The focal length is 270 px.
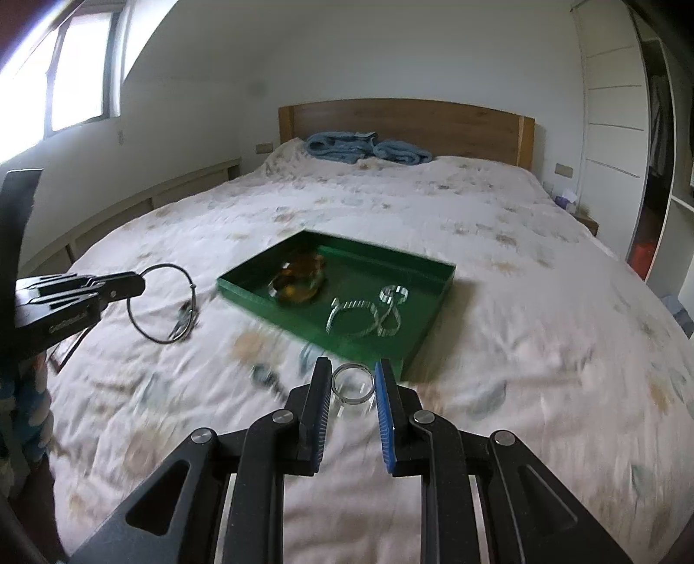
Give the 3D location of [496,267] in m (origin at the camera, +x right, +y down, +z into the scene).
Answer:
(0.260, -0.052, 0.435)

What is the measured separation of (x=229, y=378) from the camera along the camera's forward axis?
259mm

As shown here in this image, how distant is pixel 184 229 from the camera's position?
2.212 ft

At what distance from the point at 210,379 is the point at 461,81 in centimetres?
203.2

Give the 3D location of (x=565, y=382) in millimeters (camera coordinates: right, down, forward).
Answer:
(242, 98, 221)

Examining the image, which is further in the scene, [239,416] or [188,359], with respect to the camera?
[188,359]

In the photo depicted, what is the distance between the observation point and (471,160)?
1.316m

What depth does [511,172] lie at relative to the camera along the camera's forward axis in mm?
1224

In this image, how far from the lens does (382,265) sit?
0.450 meters

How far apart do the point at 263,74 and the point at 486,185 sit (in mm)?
1867

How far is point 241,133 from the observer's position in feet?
5.976

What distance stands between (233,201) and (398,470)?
104.0 cm

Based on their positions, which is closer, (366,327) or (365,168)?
(366,327)

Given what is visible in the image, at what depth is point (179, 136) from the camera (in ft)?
4.167

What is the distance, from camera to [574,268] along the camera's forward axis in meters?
0.440

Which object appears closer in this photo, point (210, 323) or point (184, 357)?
point (184, 357)

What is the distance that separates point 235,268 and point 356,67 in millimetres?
1856
